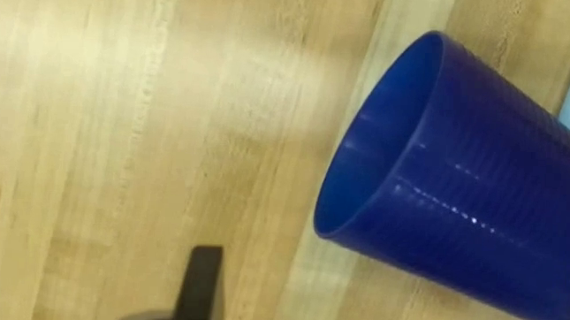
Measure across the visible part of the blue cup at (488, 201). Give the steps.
True span: about 6.6 cm
Edge pixels: (431, 278), (553, 117)
Span in pixels = sqrt((553 - 431)^2 + (278 - 117)^2) = 202 px
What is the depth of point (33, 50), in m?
0.274
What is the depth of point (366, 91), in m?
0.268
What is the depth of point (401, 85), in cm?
23.9
